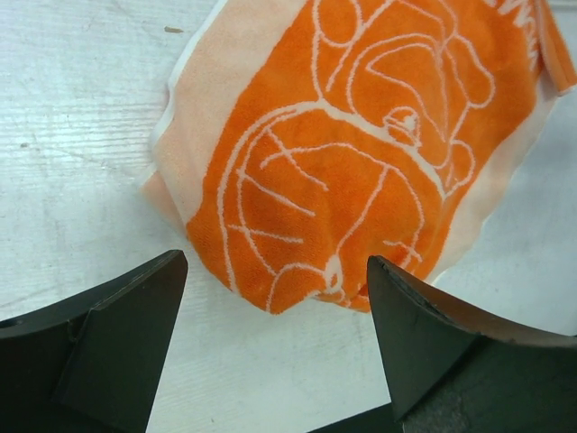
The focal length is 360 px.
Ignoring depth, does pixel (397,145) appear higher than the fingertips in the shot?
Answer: yes
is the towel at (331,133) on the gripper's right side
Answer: yes
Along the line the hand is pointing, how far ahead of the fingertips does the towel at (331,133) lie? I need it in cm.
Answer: 14.3
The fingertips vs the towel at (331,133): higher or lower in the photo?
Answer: lower
